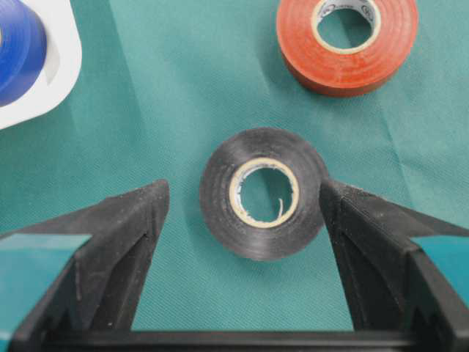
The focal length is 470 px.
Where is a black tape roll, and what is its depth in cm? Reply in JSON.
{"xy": [220, 198], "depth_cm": 24.8}
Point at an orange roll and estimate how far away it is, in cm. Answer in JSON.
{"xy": [293, 43], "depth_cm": 25.1}
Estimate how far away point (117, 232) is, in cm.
11.8
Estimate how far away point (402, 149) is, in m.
0.254
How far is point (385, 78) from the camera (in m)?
0.245
